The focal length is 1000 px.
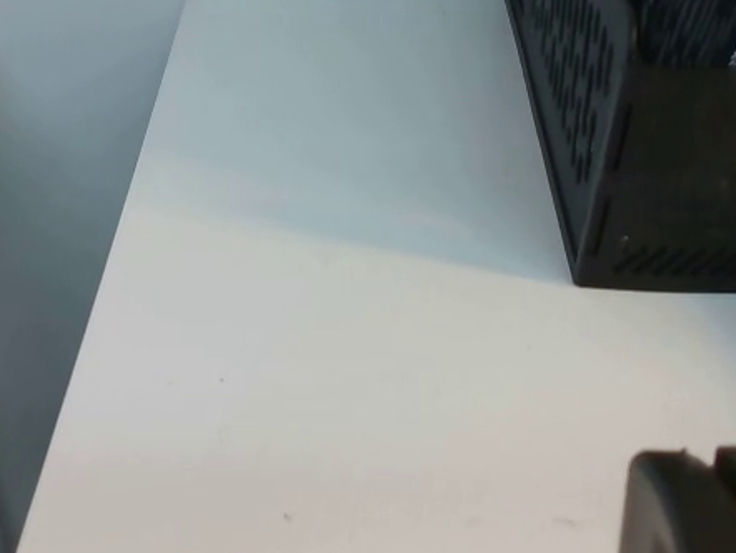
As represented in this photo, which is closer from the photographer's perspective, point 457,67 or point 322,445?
point 322,445

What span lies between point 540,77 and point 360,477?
230mm

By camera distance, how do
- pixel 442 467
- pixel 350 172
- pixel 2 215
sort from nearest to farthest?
pixel 442 467 < pixel 350 172 < pixel 2 215

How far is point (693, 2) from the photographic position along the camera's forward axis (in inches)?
15.09

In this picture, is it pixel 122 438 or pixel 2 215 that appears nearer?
pixel 122 438

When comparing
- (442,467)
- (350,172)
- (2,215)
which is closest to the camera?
(442,467)

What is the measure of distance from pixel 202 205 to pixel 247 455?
0.440 feet

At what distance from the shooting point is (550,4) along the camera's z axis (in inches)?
17.56

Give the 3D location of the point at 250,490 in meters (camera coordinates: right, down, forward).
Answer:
(-0.035, 0.064, 0.301)

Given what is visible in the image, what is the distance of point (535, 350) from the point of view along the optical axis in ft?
1.164

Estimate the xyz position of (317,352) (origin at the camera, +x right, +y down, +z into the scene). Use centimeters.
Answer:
(-1.8, 2.6, 34.8)

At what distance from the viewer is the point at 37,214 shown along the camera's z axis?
663 millimetres

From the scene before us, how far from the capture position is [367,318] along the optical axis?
0.363m

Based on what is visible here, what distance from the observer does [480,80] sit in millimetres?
500

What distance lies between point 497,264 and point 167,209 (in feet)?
0.442

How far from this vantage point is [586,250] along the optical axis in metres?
0.372

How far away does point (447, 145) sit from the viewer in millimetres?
454

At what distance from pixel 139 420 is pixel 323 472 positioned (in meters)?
0.062

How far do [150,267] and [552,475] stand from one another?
0.166m

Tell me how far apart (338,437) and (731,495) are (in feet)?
0.740

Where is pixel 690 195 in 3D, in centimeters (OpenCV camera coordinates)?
(11.0, -2.8, 35.5)

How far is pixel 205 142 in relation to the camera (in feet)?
1.466

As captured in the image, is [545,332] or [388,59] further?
[388,59]
